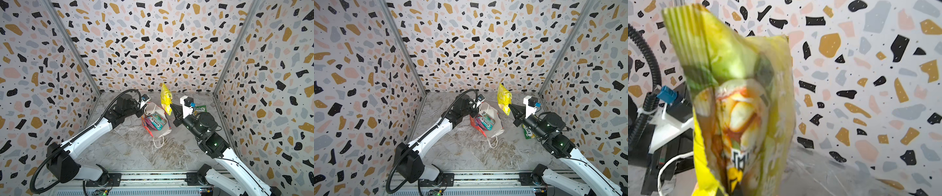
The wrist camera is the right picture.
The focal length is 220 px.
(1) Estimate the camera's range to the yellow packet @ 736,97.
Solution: 79 mm
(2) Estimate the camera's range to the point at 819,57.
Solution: 644 mm
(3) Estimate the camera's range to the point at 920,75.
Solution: 565 mm
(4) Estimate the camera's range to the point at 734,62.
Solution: 78 mm
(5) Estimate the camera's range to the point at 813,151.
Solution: 781 mm
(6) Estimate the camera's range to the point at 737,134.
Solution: 81 mm
